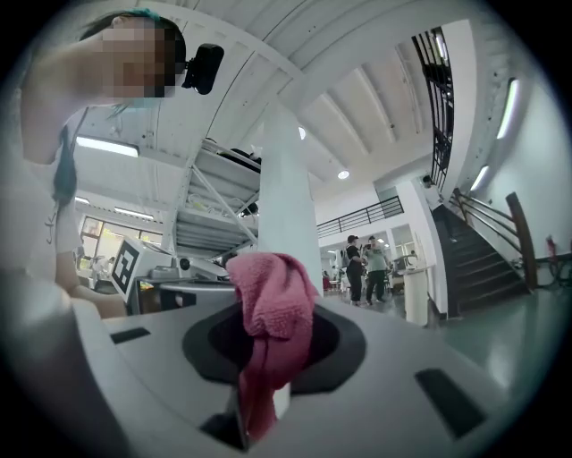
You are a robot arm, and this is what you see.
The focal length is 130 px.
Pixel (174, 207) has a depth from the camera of 0.49 meters.
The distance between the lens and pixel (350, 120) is 4.20 meters.
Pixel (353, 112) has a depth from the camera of 3.87 meters.
